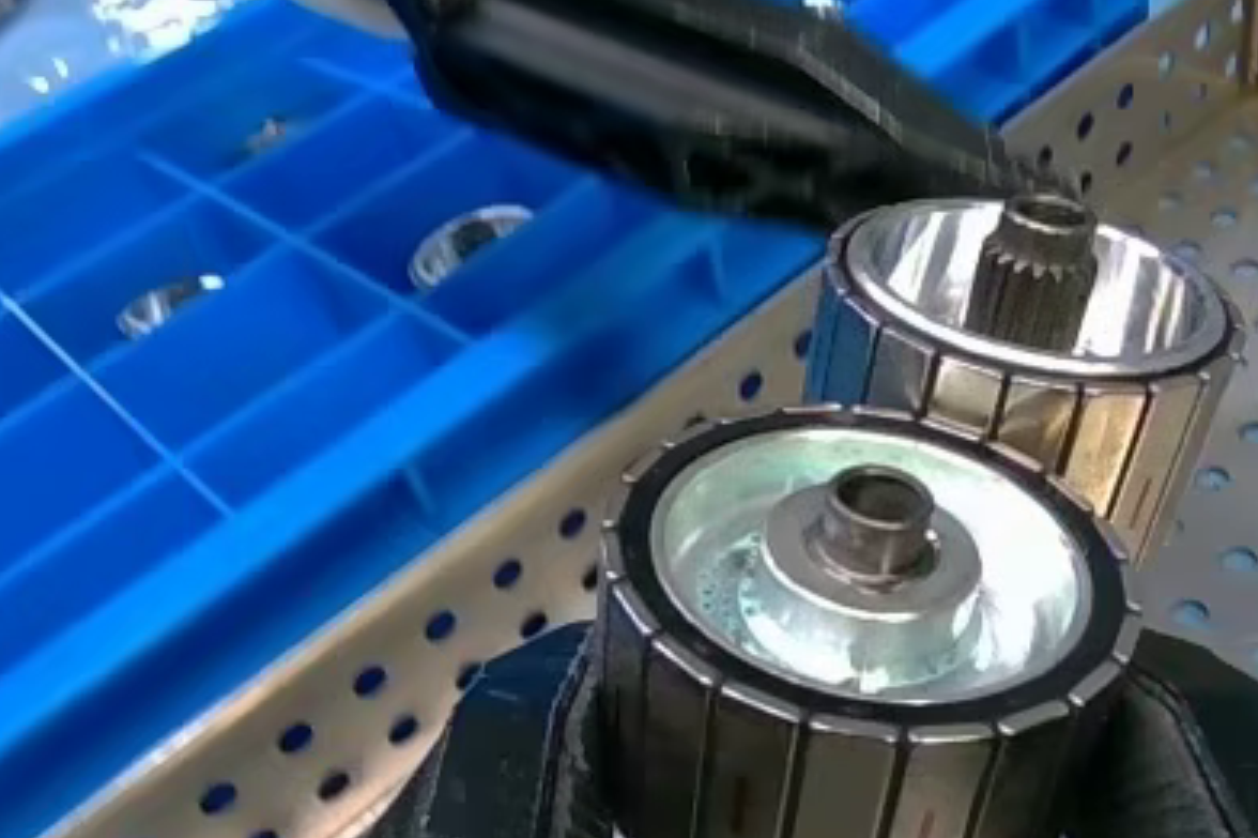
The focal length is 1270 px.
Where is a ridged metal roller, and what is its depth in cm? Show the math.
Pixel: (871, 630)
Opposite edges: (600, 596), (1072, 753)
Span in pixels = sqrt((1072 - 600)**2 + (753 - 596)**2) = 497 px
Real span ~ 3.0 cm
Distance from the camera = focal length * real span / span in pixels = 1270 * 3.0 / 497 = 7.7 cm
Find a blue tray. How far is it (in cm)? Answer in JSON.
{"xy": [158, 505], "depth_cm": 23.7}
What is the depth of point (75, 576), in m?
0.23
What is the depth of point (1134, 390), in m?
0.09
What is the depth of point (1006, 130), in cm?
26.0
